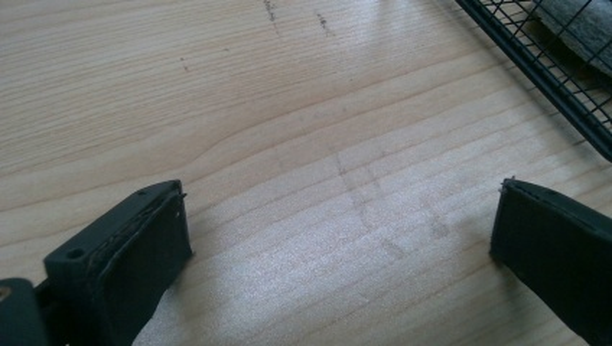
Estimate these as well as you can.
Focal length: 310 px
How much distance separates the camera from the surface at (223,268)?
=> around 93 mm
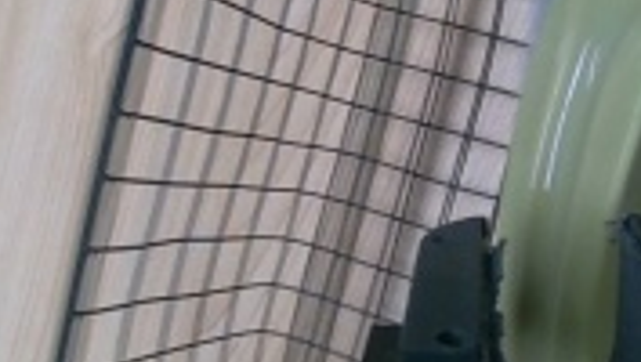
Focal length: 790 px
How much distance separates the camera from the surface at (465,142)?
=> around 198 mm
